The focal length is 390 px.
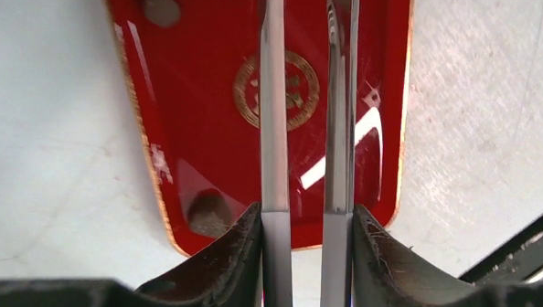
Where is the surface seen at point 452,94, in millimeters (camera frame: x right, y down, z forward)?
(130, -43, 272)

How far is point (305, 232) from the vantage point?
12.10 inches

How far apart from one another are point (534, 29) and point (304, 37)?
0.528ft

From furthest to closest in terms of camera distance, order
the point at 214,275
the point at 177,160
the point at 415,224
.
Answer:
the point at 415,224, the point at 177,160, the point at 214,275

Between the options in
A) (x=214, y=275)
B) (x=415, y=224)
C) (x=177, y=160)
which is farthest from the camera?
(x=415, y=224)

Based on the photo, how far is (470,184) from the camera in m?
0.31

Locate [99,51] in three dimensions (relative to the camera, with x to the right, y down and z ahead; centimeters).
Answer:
(-10.0, -6.0, 24.5)

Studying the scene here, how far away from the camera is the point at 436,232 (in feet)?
1.08

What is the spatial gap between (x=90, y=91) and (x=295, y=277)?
0.21m

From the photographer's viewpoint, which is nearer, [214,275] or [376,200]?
[214,275]

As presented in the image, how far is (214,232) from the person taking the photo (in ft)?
0.94

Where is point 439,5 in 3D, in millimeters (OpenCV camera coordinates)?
(108, -96, 243)

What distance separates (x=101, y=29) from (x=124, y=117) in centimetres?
5.4

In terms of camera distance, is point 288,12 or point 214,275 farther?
point 288,12

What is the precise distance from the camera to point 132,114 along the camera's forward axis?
263 mm

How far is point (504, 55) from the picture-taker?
0.26 meters

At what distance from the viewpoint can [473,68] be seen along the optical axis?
264mm

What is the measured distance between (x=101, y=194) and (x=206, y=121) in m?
0.09

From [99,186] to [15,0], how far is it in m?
0.12

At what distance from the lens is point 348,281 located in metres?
0.12

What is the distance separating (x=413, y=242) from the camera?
332mm

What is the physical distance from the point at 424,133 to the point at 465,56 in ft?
0.20

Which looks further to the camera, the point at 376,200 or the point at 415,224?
the point at 415,224
